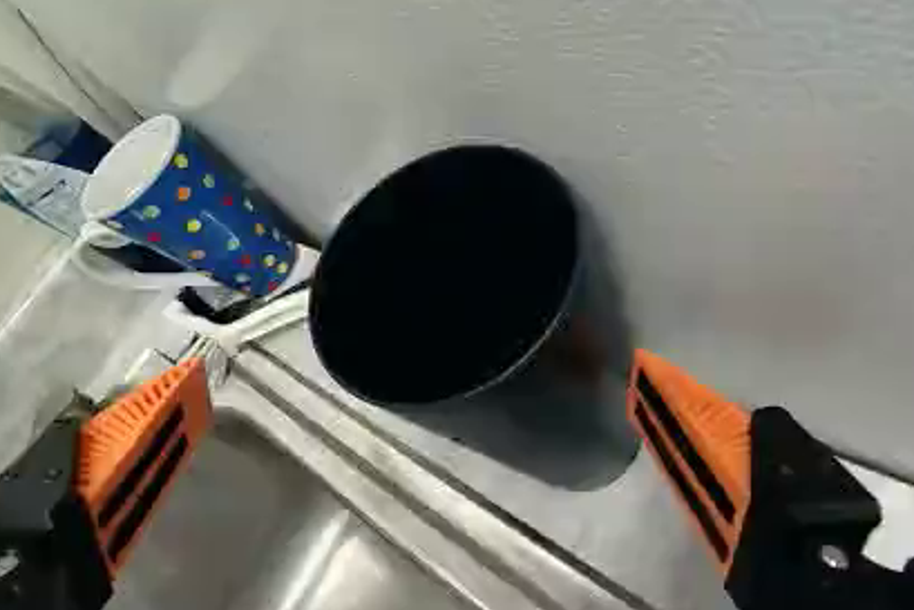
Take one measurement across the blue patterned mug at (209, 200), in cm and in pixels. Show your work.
True span ≈ 7.8 cm
Edge pixels: (180, 260), (227, 164)
Span in the image = √((227 − 180)² + (260 − 164)²) = 107 px
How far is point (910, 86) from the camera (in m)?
0.085
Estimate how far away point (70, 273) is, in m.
0.468
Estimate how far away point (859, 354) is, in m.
0.156
